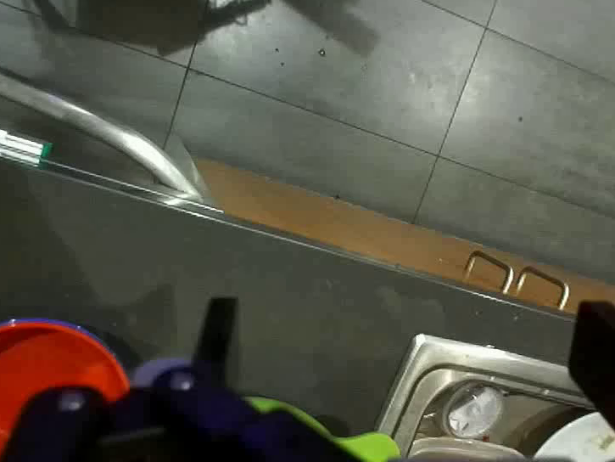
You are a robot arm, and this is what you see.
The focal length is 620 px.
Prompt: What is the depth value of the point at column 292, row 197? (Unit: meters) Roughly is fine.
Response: 1.23

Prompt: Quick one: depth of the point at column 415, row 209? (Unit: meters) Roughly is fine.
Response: 1.42

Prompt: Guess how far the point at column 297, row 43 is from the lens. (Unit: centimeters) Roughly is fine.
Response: 128

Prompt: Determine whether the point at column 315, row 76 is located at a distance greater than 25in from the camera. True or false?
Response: True

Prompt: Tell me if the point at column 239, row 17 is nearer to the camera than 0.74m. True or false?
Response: False

